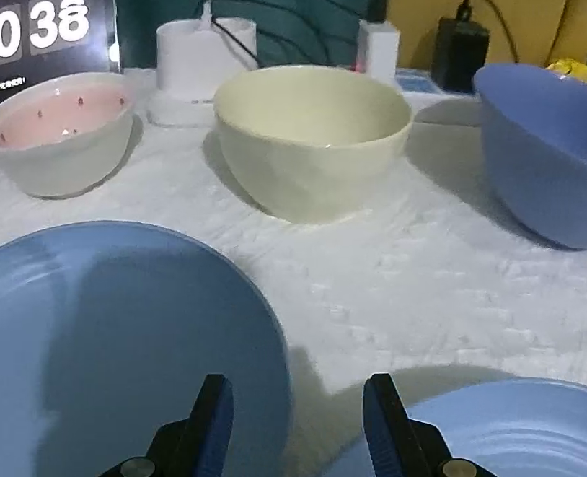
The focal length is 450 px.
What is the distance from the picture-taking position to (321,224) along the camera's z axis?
0.888ft

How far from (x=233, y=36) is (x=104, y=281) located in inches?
9.47

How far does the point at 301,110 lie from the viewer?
12.14 inches

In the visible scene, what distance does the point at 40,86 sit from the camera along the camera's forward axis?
0.299 meters

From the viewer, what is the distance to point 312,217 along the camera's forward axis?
0.262 metres

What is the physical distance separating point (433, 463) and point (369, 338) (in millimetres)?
132

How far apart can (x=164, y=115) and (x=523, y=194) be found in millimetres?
286

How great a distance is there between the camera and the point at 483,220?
0.281m

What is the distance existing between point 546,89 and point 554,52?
0.524 ft

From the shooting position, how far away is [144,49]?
43.8cm

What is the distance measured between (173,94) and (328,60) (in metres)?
0.166

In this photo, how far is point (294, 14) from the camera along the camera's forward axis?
15.97 inches

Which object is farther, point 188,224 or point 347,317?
point 188,224

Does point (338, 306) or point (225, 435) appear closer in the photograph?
point (225, 435)

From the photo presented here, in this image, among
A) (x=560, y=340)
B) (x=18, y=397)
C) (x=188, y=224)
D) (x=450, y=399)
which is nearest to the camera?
(x=450, y=399)

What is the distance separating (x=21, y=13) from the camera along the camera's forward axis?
32.1 centimetres

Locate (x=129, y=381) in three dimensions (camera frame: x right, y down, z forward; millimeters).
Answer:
(-72, 62, 177)

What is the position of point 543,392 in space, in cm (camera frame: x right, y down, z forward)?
(9.7, 5.8, 14.4)

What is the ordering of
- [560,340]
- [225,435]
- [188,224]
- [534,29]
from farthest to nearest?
1. [534,29]
2. [188,224]
3. [560,340]
4. [225,435]

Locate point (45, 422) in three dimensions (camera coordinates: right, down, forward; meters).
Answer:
(-0.108, 0.078, 0.158)

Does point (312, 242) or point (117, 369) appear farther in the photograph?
point (312, 242)

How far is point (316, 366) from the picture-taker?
19.6 centimetres

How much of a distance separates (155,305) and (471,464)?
0.166m
